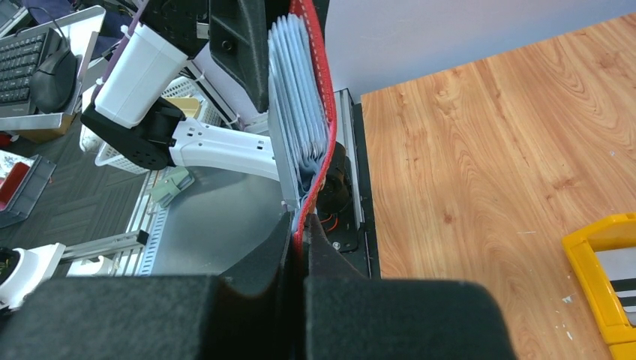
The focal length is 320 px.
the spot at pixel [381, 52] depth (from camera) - 27.0 inches.
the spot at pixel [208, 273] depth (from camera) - 24.4 inches.
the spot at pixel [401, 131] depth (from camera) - 25.0 inches.
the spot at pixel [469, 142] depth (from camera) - 22.1 inches.
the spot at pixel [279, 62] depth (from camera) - 5.0 inches.
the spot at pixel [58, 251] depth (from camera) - 31.0 inches.
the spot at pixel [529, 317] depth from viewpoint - 15.5 inches.
